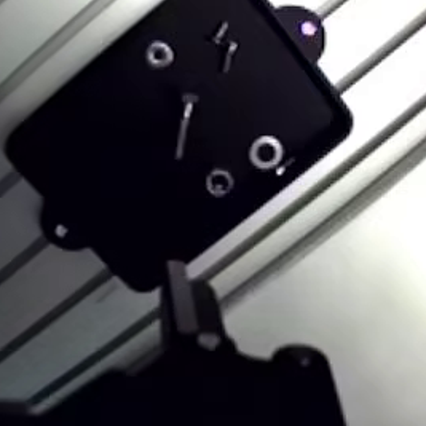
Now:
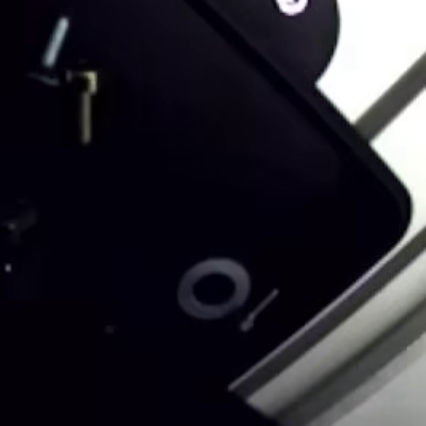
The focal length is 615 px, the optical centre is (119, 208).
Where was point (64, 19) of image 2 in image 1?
[226, 22]
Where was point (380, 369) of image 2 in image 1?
[343, 220]
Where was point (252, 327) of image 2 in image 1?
[281, 173]
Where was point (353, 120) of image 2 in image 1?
[331, 85]
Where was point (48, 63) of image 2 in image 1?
[219, 35]
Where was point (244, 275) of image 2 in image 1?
[280, 148]
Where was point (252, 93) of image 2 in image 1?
[291, 65]
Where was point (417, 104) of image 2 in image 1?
[359, 83]
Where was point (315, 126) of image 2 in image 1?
[314, 82]
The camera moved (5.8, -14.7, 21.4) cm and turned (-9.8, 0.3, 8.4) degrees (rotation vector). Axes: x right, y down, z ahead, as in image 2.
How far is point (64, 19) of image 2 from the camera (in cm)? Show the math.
Same point in image 1: (226, 22)
Lens distortion: too large to triangulate
Estimated depth ≈ 14.4 cm
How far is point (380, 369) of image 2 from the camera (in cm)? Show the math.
Same point in image 1: (343, 220)
Lens distortion: too large to triangulate
Estimated depth ≈ 20.9 cm
